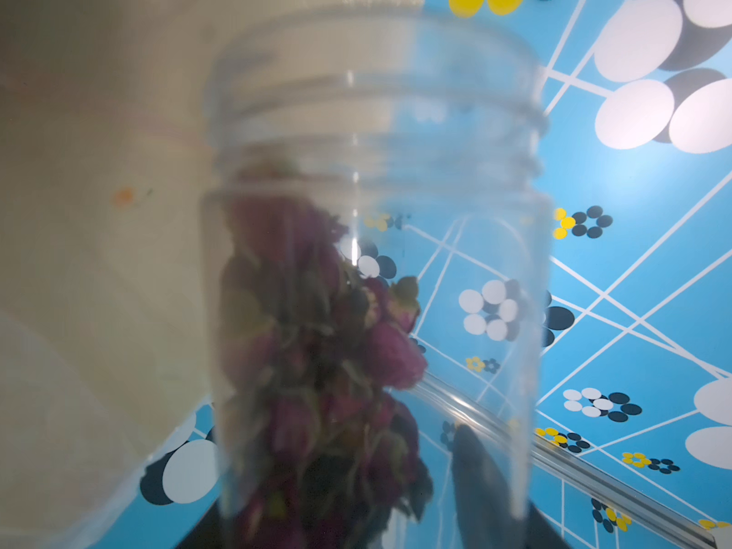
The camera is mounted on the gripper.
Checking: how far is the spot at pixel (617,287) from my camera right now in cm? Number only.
38.1
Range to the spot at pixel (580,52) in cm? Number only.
27.4
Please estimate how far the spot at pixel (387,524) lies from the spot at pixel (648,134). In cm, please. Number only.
38.4
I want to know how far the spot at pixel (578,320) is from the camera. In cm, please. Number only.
42.6
